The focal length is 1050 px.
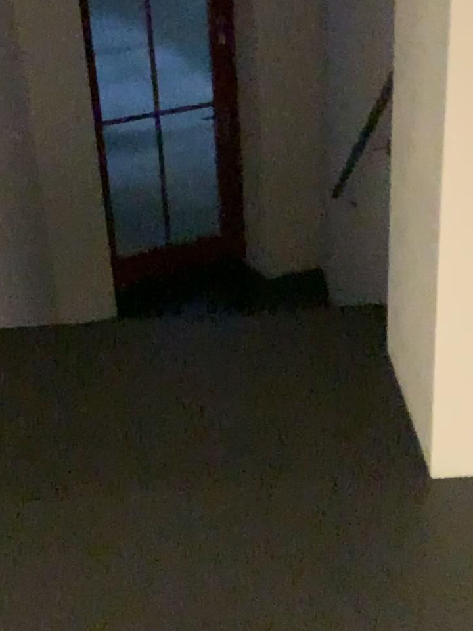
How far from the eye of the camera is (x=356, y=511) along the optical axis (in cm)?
225

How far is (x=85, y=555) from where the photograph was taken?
2160mm

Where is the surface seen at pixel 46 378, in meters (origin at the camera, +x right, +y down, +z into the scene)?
(-0.52, 0.17, 2.85)

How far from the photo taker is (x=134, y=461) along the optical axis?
245cm

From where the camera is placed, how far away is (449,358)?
2.16m

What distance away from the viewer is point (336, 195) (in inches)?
171

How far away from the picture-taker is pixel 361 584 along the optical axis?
2046 mm

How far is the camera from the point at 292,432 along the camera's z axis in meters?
2.53

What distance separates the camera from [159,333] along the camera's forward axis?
2.99m

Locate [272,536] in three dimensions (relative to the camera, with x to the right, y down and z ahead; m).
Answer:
(0.07, 0.46, 2.19)

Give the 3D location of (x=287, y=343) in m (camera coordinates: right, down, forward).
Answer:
(0.14, 0.08, 2.88)

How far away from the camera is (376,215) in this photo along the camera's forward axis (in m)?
4.32
